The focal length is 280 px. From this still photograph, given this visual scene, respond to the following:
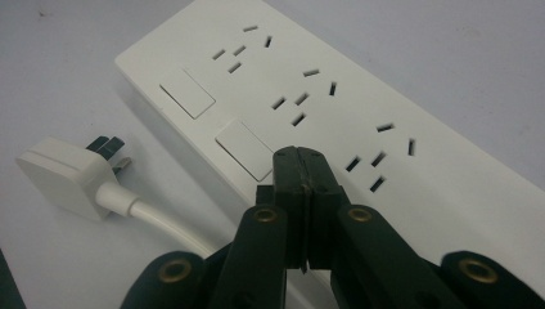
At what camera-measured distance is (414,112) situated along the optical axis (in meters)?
0.125

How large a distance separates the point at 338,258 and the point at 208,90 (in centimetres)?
10.0

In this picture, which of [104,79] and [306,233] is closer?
[306,233]

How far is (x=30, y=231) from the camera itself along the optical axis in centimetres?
14.2

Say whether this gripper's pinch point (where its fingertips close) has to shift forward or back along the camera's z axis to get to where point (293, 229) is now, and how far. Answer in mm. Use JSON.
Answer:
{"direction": "back", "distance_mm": 34}

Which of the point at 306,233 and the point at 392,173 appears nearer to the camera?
the point at 306,233

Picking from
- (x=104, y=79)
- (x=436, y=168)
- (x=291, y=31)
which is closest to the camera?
(x=436, y=168)

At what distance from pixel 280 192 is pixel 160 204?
0.090m

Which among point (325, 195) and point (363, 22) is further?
point (363, 22)

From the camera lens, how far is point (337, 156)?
12.0 centimetres

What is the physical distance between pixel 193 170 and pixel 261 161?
0.046 meters

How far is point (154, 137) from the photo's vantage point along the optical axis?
0.517ft

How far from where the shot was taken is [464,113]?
150 mm

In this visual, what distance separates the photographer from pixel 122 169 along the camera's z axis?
0.151 meters

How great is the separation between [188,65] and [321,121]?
0.246 feet

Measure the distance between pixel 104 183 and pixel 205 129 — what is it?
0.051m

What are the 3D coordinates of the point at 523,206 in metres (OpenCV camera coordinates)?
(0.096, 0.020, 0.106)

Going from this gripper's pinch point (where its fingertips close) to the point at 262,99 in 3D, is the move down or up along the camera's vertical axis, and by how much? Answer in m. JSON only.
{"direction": "up", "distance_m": 0.032}

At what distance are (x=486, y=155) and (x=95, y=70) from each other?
219mm

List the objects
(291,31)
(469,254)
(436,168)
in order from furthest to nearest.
1. (291,31)
2. (436,168)
3. (469,254)

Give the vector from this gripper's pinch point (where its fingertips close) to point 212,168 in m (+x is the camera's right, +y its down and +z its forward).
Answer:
(-0.035, 0.000, 0.012)

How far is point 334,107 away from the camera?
12.9 cm

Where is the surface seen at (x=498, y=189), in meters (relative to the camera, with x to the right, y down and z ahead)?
(0.089, 0.014, 0.109)

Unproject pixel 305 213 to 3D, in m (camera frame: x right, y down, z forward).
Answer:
(0.009, 0.016, 0.078)

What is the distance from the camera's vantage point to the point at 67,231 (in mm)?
141

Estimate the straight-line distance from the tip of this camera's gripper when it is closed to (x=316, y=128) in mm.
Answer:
25

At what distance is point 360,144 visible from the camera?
12.1 centimetres
